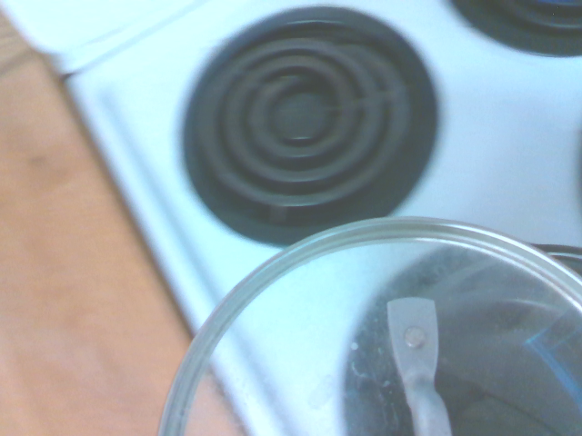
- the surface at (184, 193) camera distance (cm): 37
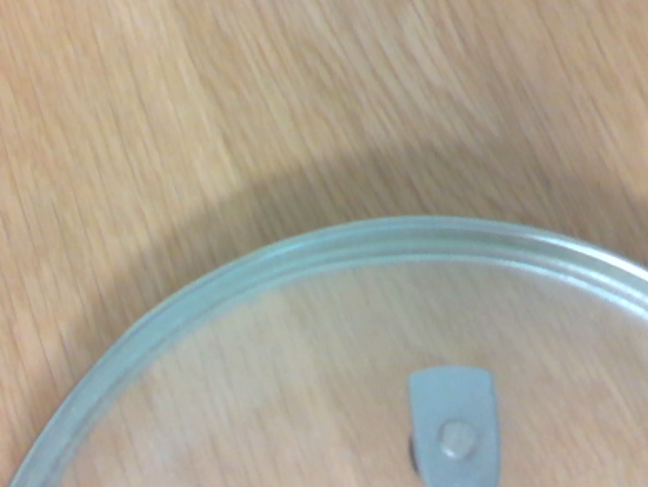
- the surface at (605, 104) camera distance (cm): 20
